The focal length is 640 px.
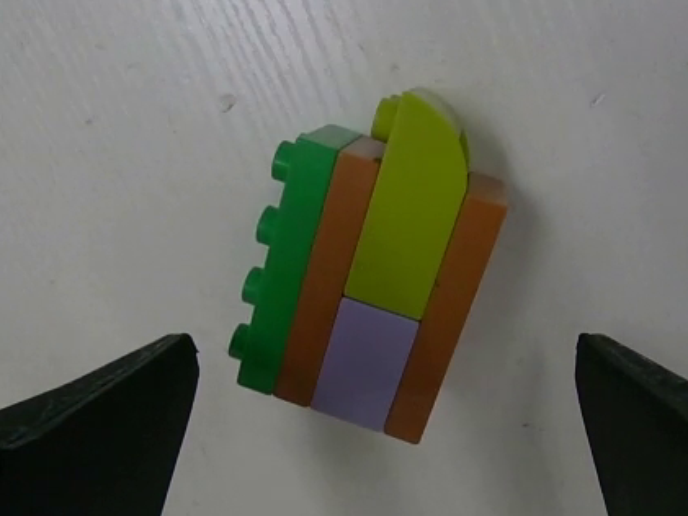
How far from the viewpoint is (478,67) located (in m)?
0.157

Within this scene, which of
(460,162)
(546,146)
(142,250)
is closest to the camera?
(460,162)

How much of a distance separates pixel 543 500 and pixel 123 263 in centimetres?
14.4

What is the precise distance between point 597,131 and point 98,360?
0.160 meters

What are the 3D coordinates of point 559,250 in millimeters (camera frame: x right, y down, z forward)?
(57, -2, 166)

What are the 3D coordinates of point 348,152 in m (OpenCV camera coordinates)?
(0.001, -0.023, 0.139)

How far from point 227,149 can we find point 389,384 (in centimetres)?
7.6

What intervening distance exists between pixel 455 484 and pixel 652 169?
0.109 metres

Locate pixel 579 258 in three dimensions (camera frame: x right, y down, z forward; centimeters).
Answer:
(6.3, 0.0, 16.5)

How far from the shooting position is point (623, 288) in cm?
16.5

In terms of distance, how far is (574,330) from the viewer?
17.1 cm

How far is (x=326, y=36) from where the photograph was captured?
0.162 meters

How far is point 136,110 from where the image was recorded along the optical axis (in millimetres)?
178

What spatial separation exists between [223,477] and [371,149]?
12.2cm

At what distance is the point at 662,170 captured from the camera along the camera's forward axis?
0.155 meters

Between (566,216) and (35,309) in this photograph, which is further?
(35,309)

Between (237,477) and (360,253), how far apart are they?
0.102m

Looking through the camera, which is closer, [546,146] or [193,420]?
[546,146]

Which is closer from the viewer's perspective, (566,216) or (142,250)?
(566,216)

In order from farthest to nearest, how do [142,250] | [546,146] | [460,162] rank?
[142,250] → [546,146] → [460,162]

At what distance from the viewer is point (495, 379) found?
0.180 m

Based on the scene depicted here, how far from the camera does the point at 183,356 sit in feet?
0.495

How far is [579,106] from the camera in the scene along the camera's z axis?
0.507ft
